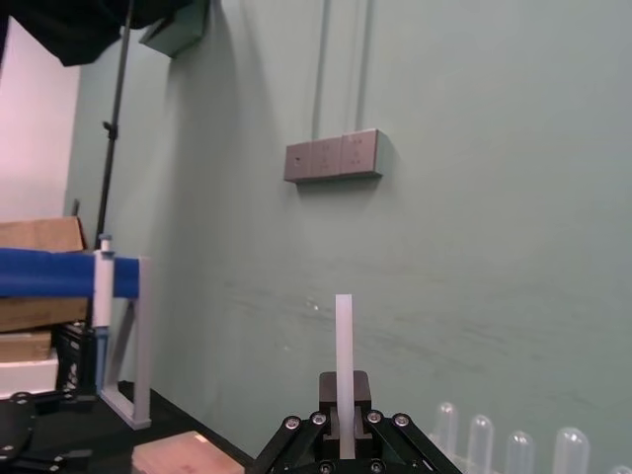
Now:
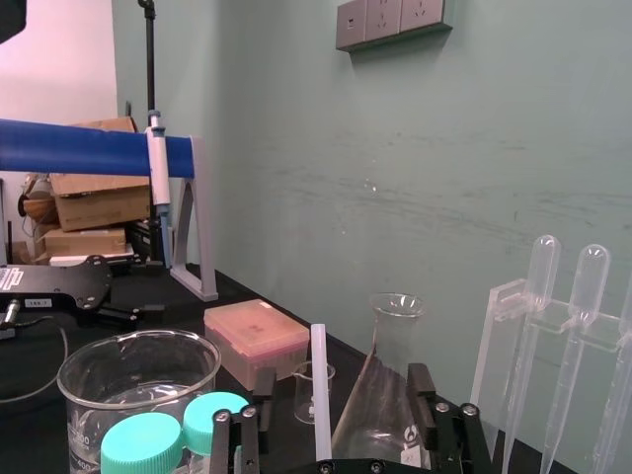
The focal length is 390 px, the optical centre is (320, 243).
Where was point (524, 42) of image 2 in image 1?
[440, 195]
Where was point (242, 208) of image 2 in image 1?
[184, 317]
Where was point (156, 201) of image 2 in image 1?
[95, 323]
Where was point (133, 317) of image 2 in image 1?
[54, 467]
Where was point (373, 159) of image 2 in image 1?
[315, 280]
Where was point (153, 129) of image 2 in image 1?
[103, 253]
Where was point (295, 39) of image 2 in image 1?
[248, 166]
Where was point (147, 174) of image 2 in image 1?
[90, 294]
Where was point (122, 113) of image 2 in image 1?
[69, 211]
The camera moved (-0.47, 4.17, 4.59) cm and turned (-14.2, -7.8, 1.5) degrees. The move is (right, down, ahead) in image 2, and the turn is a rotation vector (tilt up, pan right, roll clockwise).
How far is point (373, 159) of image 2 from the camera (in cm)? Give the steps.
Match in image 1: (315, 280)
Lens distortion: small
With the camera's turn undone = (315, 280) rotated by (14.2, 7.8, -1.5) degrees = (368, 182)
Parallax in y = 182 - 159 = 23 px
Pixels from centre = 182 - 243 = -61 px
Depth = (focal length * move down - pixels from centre * move ahead) / parallax = (390 * 4.17 - (-61) * 4.59) / 23 = (1626.3 - (-279.99)) / 23 = 1906.29 / 23 = 82.9 cm
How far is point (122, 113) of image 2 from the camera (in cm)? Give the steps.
Match in image 1: (69, 211)
Lens distortion: small
With the camera's turn undone = (69, 211) rotated by (14.2, 7.8, -1.5) degrees = (127, 122)
Parallax in y = 122 - 113 = 9 px, too small to triangulate
Depth by eye: about 236.3 cm
